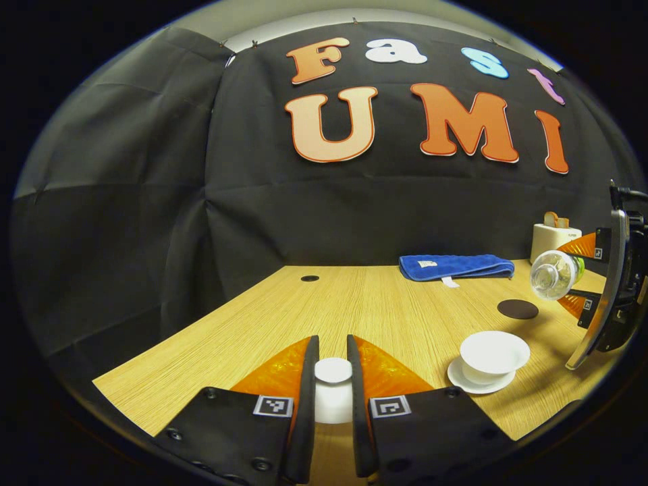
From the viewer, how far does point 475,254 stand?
2.001 ft

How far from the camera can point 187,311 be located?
1.848 feet

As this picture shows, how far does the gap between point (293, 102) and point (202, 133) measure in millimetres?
347

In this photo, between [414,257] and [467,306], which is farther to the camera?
[414,257]

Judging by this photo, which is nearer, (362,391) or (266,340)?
(362,391)

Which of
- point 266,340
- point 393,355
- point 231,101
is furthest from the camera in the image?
point 231,101

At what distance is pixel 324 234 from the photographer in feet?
2.395

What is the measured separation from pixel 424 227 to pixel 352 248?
0.255 meters

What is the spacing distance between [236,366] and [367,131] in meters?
0.741

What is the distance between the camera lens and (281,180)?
27.49 inches

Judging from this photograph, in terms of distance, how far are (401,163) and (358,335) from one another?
556 mm

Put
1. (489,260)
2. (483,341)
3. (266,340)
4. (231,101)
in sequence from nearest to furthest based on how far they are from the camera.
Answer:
(483,341) → (266,340) → (489,260) → (231,101)

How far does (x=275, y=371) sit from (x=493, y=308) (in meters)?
0.468

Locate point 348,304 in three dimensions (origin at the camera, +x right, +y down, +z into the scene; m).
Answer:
(0.056, 0.160, 0.472)

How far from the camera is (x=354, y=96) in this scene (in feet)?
1.825

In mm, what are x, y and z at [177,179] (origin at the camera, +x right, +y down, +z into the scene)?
(-452, -221, 525)

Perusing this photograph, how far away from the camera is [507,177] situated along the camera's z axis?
0.470m

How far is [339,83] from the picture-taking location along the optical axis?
0.551 m

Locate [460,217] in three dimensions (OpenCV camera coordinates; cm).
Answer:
(43.3, -9.7, 58.8)

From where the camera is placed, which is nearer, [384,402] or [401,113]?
[384,402]

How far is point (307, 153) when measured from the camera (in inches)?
25.94

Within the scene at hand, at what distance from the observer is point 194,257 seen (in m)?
0.624

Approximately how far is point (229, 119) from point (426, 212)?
788 mm
